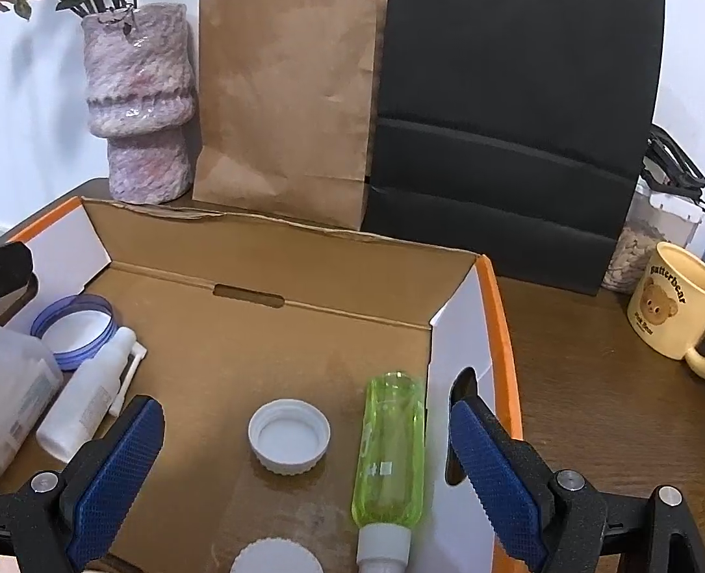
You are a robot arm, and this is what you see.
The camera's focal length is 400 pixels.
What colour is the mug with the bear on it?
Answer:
Pale yellow
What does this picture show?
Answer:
An open cardboard box on a wooden table holds a few bottles and round lids, with a gripper's jaws in the foreground and paper bags, a vase and a mug around it.
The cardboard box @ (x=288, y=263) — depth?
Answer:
about 11.0 inches
